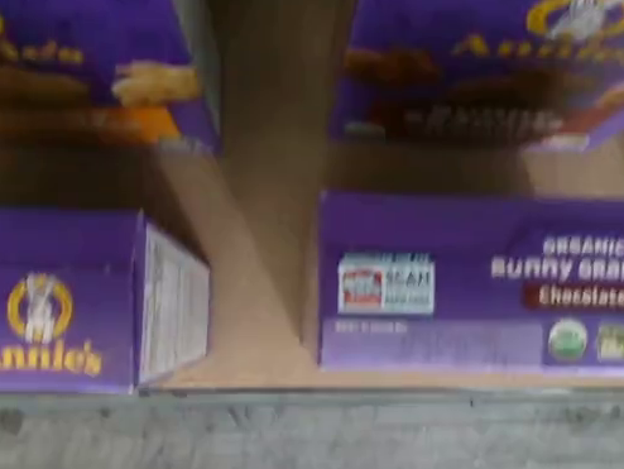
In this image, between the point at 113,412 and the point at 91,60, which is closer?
the point at 91,60

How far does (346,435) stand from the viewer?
454 mm

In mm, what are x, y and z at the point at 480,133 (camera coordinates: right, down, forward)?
(80, -48, 364)

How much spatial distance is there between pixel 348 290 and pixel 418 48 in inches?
4.38

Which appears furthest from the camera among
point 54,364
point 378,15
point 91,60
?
point 91,60

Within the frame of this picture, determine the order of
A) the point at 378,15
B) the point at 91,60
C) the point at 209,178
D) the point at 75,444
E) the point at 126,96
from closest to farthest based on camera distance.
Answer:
the point at 378,15, the point at 91,60, the point at 126,96, the point at 209,178, the point at 75,444

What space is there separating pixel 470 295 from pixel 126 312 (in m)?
0.087

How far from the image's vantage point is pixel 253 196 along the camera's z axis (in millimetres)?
396

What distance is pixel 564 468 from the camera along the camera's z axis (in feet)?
1.498

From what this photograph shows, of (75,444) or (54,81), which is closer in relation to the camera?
(54,81)

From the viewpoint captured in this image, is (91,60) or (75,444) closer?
(91,60)

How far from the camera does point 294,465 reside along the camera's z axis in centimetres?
45.1

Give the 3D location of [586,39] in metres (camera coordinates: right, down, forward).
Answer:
(0.090, -0.063, 0.254)

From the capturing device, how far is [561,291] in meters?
0.195

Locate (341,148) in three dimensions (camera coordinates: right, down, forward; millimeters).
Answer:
(15, -45, 398)

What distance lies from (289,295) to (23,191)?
144mm

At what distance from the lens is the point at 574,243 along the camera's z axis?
0.645ft

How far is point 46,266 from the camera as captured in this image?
191 millimetres

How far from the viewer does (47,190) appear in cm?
38.9

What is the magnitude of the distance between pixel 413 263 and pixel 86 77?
6.06 inches

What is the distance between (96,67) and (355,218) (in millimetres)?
128

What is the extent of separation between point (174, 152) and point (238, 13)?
7.9 centimetres

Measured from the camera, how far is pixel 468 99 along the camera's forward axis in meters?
0.316
